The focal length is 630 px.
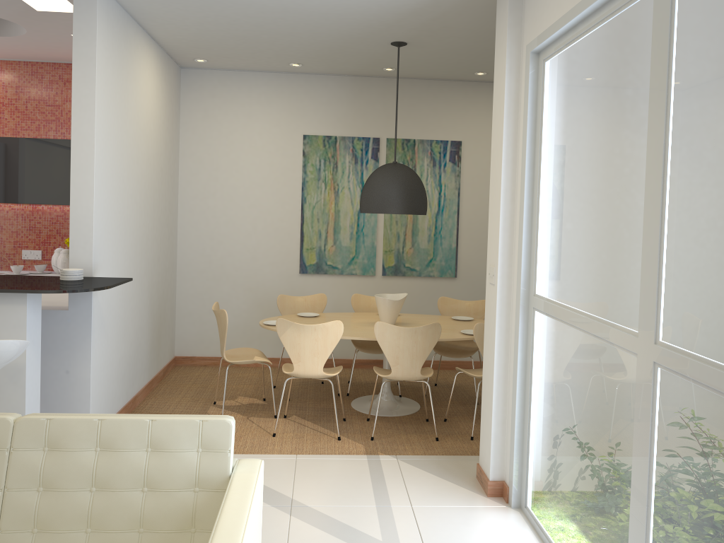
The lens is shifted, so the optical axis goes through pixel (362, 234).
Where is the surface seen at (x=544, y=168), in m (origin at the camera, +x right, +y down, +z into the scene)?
(1.01, -0.37, 3.47)

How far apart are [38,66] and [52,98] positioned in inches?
14.4

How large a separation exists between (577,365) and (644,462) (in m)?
0.69

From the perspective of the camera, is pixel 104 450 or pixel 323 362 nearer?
pixel 104 450

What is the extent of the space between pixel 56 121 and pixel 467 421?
5128 millimetres

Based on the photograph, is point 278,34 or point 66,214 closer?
point 278,34

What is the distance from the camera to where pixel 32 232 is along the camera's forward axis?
6.62m

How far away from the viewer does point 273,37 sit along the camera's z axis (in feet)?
17.7

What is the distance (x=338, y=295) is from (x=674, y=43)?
16.5ft

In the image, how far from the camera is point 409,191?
5265 millimetres

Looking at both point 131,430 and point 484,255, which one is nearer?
point 131,430

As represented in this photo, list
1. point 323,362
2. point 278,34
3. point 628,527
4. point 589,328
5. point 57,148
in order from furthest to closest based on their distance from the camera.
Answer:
point 57,148 > point 278,34 > point 323,362 > point 589,328 > point 628,527

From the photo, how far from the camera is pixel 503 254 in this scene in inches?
148

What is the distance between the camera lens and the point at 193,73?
6670 mm

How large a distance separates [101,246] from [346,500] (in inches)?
94.3

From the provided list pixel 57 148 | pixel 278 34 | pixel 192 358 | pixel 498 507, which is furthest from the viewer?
pixel 192 358

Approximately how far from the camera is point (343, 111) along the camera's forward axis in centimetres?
679

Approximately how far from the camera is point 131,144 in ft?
16.4

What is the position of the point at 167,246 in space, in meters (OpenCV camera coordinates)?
(-1.96, 0.12, 6.28)

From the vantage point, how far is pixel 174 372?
21.3 feet

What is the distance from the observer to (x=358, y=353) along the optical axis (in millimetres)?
6892

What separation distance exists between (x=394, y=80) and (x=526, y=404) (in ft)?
13.8

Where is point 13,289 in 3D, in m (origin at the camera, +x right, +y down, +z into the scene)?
(-1.96, 0.31, 3.51)
